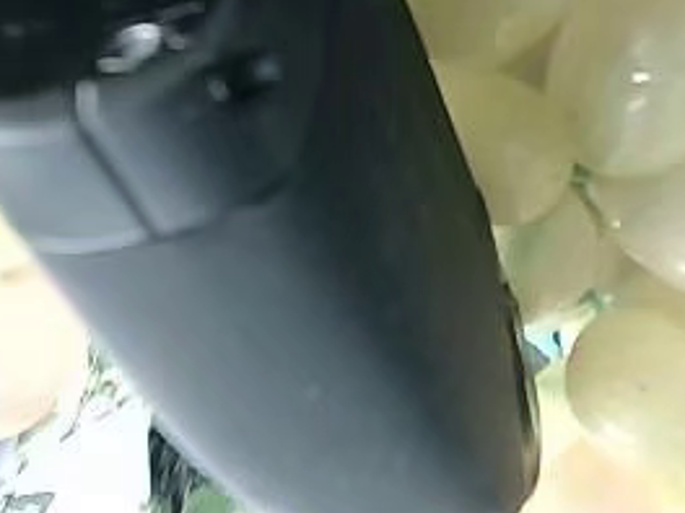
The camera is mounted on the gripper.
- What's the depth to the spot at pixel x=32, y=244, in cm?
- 5.9 cm.
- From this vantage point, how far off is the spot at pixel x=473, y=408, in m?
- 0.085 m.
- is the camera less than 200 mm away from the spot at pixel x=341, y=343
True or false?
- True.
